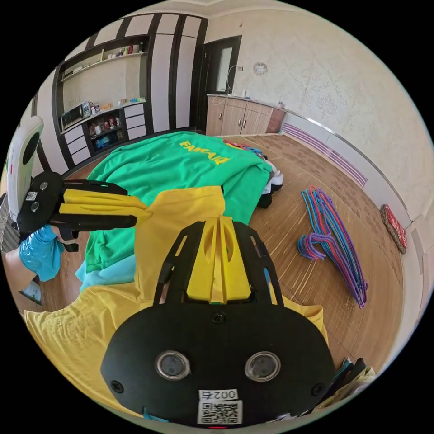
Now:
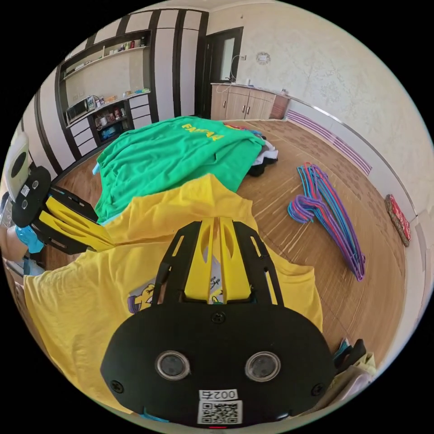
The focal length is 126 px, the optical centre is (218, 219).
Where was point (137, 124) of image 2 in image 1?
[132, 134]
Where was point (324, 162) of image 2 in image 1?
[324, 181]
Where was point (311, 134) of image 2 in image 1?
[307, 148]
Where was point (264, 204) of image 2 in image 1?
[274, 242]
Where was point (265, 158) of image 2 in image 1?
[272, 185]
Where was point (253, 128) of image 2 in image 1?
[252, 145]
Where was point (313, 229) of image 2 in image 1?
[321, 264]
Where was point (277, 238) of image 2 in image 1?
[289, 281]
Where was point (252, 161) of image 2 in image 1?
[261, 191]
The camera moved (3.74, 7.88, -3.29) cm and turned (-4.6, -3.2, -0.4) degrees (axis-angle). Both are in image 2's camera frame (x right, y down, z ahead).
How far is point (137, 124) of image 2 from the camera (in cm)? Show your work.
Same point in image 1: (132, 134)
Lens distortion: too large to triangulate
Depth ~ 175.1 cm
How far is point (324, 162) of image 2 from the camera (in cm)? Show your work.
Same point in image 1: (324, 181)
Lens distortion: too large to triangulate
Depth ~ 63.0 cm
